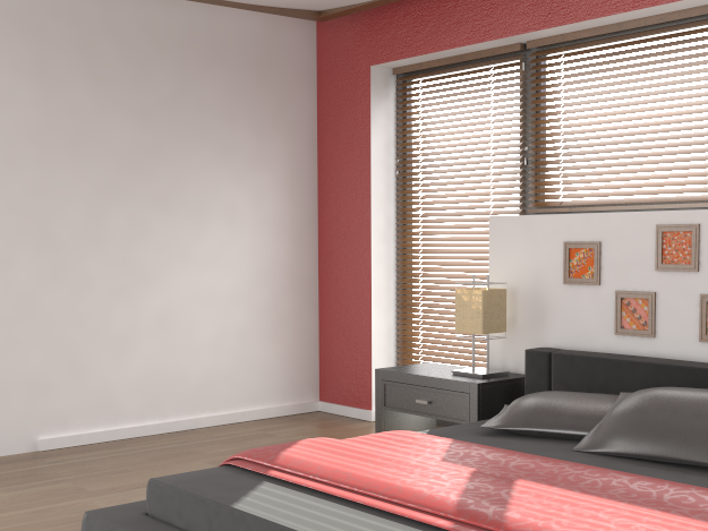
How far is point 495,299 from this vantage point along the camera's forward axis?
486cm

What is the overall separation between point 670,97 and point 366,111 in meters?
1.88

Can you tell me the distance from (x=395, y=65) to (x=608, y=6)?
1.52m

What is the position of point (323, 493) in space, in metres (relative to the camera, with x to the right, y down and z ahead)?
(-0.09, 0.70, 3.08)

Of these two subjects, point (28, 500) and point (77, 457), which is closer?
point (28, 500)

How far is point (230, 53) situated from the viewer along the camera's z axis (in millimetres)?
5903

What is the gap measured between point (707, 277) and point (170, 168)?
115 inches

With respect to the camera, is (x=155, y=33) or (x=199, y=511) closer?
(x=199, y=511)

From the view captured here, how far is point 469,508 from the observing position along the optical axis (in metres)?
2.72

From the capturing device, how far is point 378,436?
3.83 meters

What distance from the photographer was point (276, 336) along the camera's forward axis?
6.15 m

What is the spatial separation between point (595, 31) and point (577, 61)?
17 cm

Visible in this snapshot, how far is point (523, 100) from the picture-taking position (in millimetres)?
5371

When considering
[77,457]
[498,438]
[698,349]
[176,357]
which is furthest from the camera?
[176,357]

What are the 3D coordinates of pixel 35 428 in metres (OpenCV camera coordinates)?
(-1.66, 0.85, 5.12)

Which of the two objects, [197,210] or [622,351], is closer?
[622,351]

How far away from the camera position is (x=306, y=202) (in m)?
6.29

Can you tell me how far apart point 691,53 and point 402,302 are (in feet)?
7.17

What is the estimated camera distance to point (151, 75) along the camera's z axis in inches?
219

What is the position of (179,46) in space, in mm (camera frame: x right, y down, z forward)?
(-984, -1229, 5673)

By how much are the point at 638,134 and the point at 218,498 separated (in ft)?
9.33

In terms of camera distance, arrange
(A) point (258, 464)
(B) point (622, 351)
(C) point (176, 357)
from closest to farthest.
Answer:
1. (A) point (258, 464)
2. (B) point (622, 351)
3. (C) point (176, 357)

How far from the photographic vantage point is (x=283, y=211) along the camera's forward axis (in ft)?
20.3
